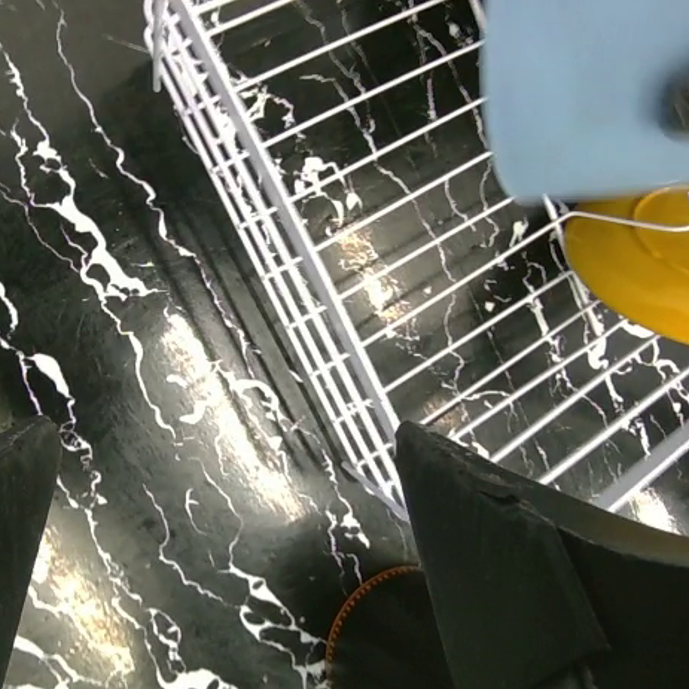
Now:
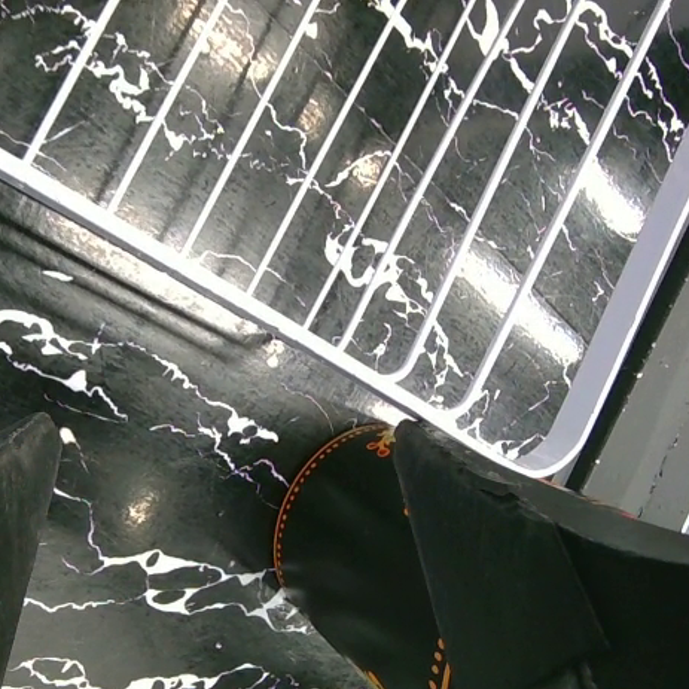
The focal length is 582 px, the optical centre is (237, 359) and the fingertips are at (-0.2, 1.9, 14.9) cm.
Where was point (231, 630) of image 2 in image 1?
[278, 672]
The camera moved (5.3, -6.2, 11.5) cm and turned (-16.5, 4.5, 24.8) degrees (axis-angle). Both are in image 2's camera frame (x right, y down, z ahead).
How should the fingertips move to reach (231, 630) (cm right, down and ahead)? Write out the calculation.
Same point in image 1: (278, 672)
Lens distortion: small
With the camera's turn undone = (278, 672) rotated by (16.5, -4.5, -24.8) degrees = (312, 452)
Parallax in y = 452 - 630 = -178 px
Pixels from centre = 452 - 359 = 93 px
Depth = (focal length · move down - pixels from centre · move ahead) / parallax = (582 · (-6.2) - 93 · 11.5) / (-178) = (-3608.4 - 1069.5) / (-178) = -4677.9 / (-178) = 26.3 cm
Right of the camera = (x - centre x) · depth / focal length = (231 - 237) · 26.3 / 582 = -0.3 cm
Down from the camera = (y - centre y) · depth / focal length = (630 - 359) · 26.3 / 582 = 12.2 cm
From the fingertips = (right, down, depth) - fingertips = (-0.3, 12.2, 26.3) - (-0.2, 1.9, 14.9) = (-0.1, 10.3, 11.4) cm
Is that point where the fingertips would close? no
